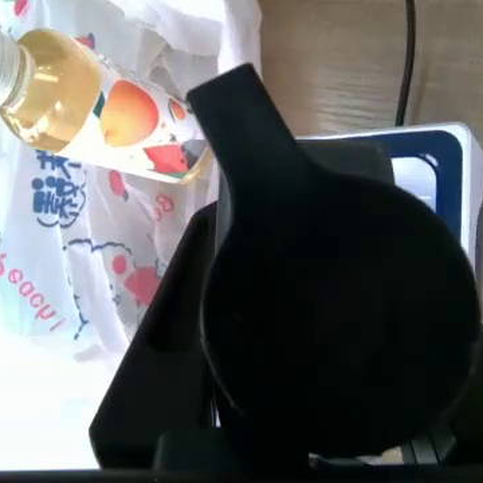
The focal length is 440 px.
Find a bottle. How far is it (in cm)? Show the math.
Position in the image: (94, 116)
Endpoints: (44, 149), (98, 55)
Apparent span = √((98 - 44)² + (149 - 55)²) = 108 px
True span ≈ 6.3 cm
Depth = focal length × true span / apparent span = 440 × 6.3 / 108 = 25.7 cm
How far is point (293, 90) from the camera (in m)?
0.318
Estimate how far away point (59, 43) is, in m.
0.233
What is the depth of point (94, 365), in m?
0.343
